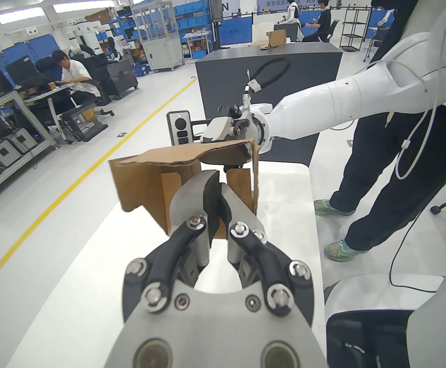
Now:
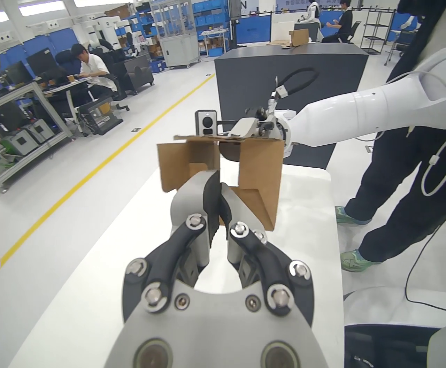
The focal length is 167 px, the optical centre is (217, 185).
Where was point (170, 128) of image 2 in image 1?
[157, 131]
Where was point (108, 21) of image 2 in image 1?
[89, 26]
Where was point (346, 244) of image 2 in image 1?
[333, 235]
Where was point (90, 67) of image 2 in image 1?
[72, 73]
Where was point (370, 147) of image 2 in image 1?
[351, 141]
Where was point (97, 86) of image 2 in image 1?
[80, 92]
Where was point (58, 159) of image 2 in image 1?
[42, 168]
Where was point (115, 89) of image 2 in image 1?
[99, 94]
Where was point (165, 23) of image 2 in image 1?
[147, 27]
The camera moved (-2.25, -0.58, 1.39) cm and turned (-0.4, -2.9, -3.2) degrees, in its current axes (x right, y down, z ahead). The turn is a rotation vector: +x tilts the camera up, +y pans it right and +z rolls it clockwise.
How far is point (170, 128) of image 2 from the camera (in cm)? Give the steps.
Same point in image 1: (157, 131)
Lens distortion: small
With the camera's turn undone = (157, 131) rotated by (0.4, 2.9, 3.2) degrees = (169, 128)
Parallax in x = 169 - 170 = -1 px, too small to triangulate
Estimated depth: about 236.4 cm
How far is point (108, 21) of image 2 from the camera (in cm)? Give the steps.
Same point in image 1: (89, 26)
Lens distortion: too large to triangulate
Estimated depth: about 315.1 cm
